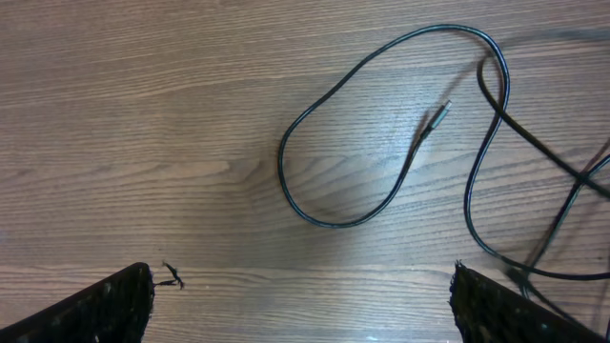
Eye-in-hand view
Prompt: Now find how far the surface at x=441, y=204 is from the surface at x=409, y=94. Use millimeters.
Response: About 121 millimeters

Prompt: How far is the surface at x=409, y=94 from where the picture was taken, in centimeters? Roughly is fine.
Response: About 33 centimeters

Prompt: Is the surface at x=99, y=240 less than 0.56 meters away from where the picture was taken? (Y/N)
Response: Y

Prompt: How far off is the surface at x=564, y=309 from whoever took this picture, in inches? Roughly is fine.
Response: About 12 inches

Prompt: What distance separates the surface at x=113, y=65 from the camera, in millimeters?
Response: About 363 millimeters

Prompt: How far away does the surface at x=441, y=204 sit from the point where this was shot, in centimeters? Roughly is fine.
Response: About 33 centimeters

